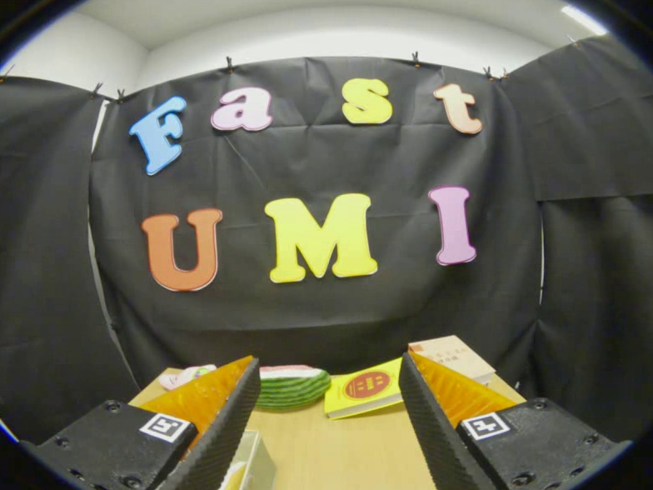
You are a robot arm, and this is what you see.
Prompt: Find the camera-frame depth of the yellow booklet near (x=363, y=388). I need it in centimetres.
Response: 62.4 cm.

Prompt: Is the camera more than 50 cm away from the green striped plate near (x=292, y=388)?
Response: Yes.

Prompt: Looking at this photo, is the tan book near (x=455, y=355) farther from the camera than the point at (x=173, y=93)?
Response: No.

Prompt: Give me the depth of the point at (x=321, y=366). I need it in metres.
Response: 0.905 m.

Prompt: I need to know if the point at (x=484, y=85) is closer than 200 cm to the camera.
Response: Yes.

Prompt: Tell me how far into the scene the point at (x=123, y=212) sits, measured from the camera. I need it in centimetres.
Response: 97.9 cm.

